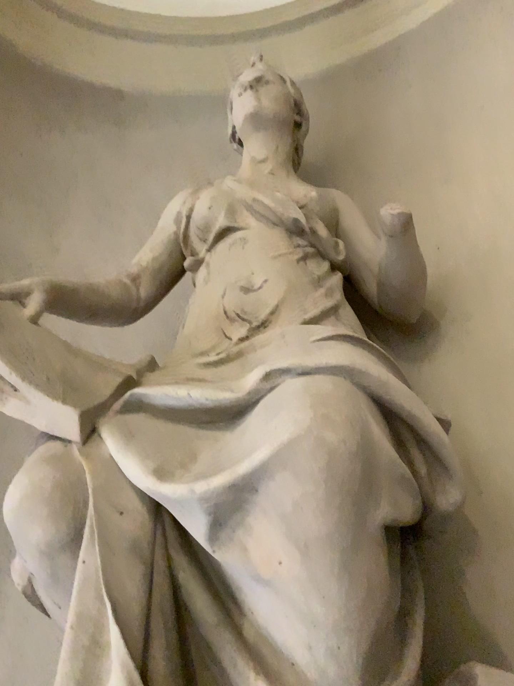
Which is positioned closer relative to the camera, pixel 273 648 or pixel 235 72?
pixel 273 648

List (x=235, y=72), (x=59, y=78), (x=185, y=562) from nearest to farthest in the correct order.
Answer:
(x=185, y=562) < (x=59, y=78) < (x=235, y=72)

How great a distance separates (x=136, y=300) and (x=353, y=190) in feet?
4.39

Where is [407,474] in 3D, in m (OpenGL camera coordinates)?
(0.32, -0.29, -1.25)

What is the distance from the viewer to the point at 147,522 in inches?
47.9

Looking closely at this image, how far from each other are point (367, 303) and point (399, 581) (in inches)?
51.0

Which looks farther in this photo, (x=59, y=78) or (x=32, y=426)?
(x=59, y=78)

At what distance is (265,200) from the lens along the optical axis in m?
2.13

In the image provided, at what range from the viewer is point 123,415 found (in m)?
1.41

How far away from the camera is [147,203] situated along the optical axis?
10.4 ft

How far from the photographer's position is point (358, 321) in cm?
246

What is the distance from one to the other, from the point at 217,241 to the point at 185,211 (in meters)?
0.28

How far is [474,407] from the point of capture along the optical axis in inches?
84.9

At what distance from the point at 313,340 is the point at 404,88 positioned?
6.92 ft

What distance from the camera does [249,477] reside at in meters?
1.04

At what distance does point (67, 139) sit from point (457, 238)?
219 centimetres

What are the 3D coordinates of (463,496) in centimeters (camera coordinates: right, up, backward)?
(72, -54, -202)

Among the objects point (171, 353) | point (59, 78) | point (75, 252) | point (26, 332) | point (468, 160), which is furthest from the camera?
point (59, 78)

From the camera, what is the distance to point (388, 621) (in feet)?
3.89

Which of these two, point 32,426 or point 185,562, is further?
point 32,426

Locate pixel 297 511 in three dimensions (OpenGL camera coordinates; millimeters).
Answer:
(70, -307, -1031)

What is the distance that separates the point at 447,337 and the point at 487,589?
3.10ft

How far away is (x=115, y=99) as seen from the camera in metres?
3.46
